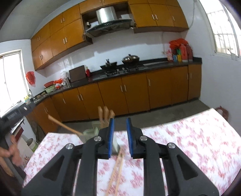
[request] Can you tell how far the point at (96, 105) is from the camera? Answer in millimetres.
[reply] 1558 millimetres
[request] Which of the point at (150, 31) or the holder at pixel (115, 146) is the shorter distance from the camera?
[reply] the holder at pixel (115, 146)
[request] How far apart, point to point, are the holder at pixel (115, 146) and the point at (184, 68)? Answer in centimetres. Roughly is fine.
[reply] 156 centimetres
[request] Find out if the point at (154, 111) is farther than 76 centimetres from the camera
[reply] yes
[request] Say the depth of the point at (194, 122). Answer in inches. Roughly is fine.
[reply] 14 inches
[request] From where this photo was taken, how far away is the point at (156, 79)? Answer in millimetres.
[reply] 1324 millimetres
